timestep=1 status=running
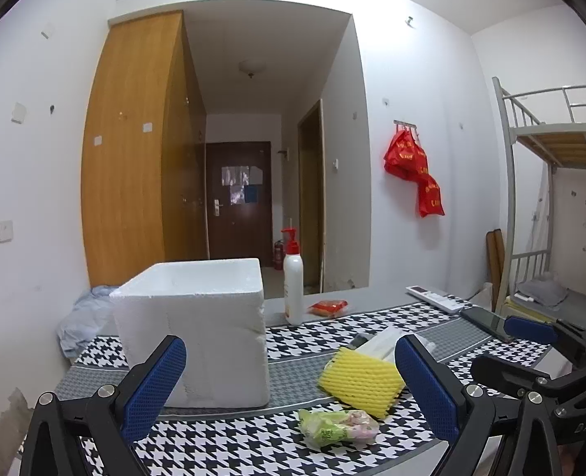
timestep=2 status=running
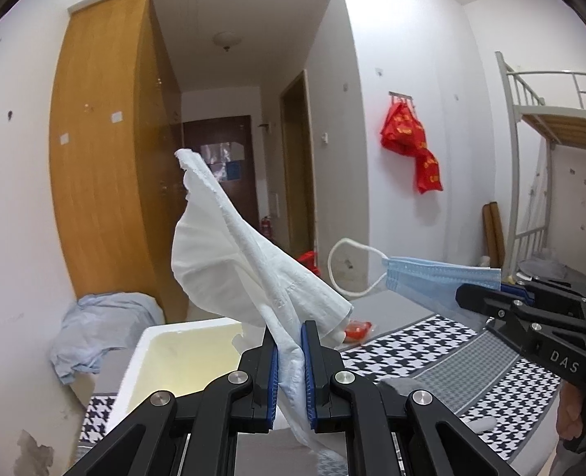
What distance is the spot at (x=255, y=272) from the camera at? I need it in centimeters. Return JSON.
{"value_cm": 11}
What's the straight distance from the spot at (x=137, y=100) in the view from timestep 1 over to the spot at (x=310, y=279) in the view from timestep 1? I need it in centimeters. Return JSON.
{"value_cm": 266}
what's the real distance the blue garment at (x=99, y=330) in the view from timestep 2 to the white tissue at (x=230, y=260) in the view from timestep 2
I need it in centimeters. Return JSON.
{"value_cm": 123}
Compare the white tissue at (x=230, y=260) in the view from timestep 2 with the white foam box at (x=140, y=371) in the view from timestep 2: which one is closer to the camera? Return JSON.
{"value": "white tissue"}
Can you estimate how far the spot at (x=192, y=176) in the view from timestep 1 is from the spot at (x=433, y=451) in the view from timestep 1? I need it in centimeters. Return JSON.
{"value_cm": 280}
